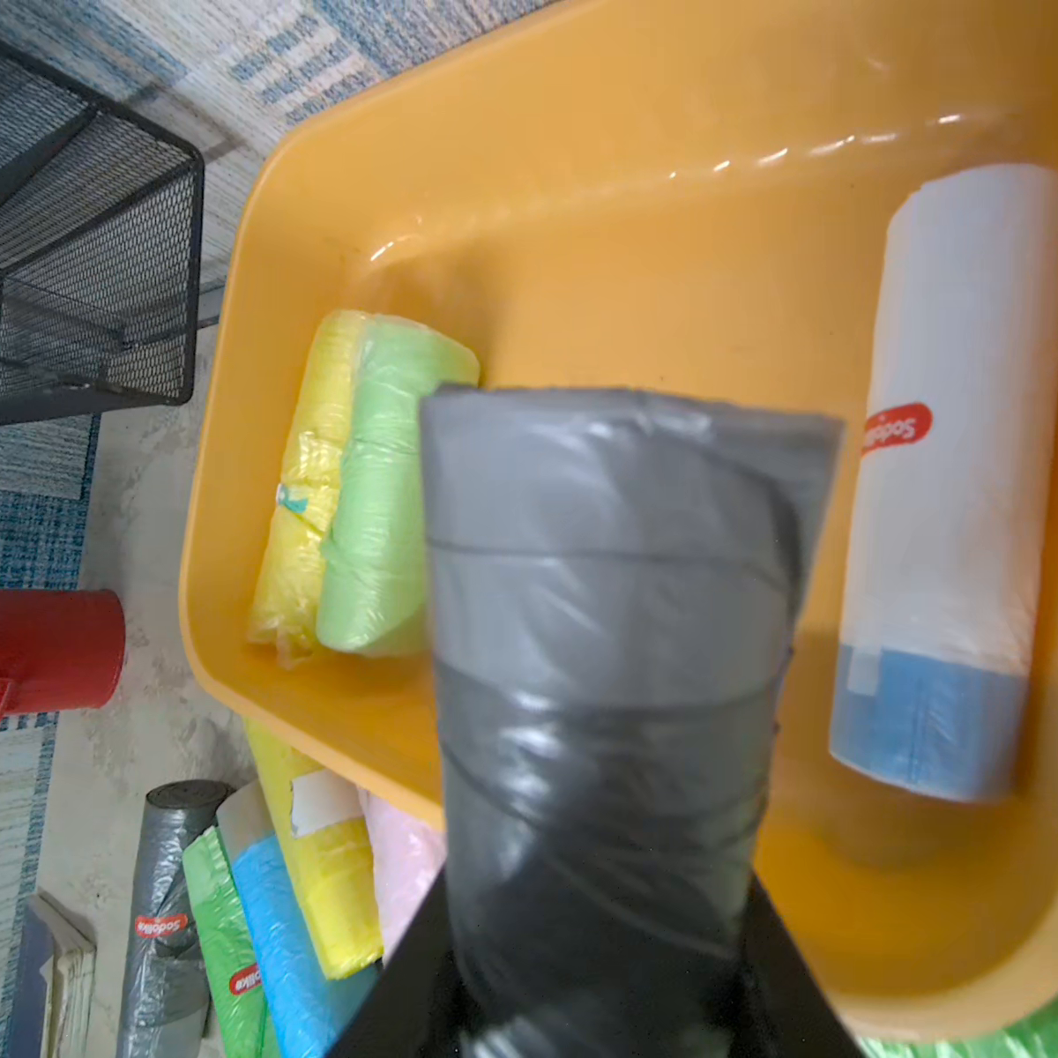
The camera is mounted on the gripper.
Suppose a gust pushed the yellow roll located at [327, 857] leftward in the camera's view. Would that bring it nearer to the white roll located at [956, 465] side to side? no
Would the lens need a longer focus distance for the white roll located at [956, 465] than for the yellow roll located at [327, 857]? no
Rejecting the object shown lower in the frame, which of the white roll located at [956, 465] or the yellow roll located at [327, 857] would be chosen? the white roll
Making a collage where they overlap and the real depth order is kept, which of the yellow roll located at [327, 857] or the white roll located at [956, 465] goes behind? the yellow roll
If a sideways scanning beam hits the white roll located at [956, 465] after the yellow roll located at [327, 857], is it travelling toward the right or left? right
